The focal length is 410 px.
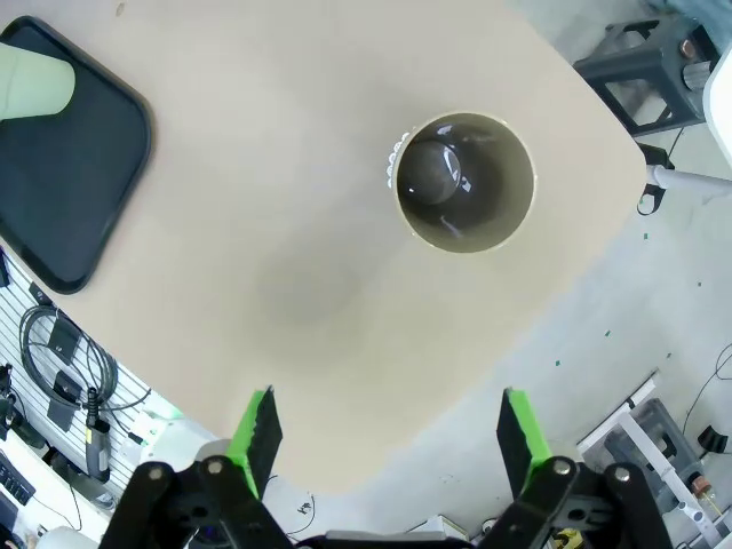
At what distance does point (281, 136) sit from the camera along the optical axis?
0.371 meters

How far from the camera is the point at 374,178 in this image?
0.383 meters

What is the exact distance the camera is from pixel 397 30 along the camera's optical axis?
336 mm

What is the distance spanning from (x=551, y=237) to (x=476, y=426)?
1315mm

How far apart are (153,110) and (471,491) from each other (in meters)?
1.848

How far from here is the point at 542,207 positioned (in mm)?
389

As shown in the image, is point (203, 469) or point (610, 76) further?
point (610, 76)

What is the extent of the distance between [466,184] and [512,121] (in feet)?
0.271

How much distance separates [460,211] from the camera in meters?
0.343

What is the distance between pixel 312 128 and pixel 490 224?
0.653 feet

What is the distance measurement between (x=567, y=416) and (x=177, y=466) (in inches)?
60.41

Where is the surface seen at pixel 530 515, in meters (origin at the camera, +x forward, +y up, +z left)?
(0.073, -0.049, -0.035)

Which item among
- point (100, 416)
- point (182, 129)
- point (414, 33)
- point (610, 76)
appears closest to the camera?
point (414, 33)

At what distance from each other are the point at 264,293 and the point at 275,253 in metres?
0.045

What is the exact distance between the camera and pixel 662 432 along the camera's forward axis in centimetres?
138.9

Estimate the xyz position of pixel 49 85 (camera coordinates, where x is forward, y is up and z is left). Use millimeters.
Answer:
(296, 212, 333)

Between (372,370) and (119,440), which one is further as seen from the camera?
(119,440)

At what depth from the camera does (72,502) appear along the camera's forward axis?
679 millimetres

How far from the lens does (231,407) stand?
0.469 metres

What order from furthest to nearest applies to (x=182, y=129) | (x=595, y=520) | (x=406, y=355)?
(x=406, y=355) > (x=182, y=129) > (x=595, y=520)

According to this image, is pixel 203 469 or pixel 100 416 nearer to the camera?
pixel 203 469

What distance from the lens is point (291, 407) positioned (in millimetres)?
467

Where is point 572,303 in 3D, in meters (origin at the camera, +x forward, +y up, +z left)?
(1.368, -0.060, -0.748)
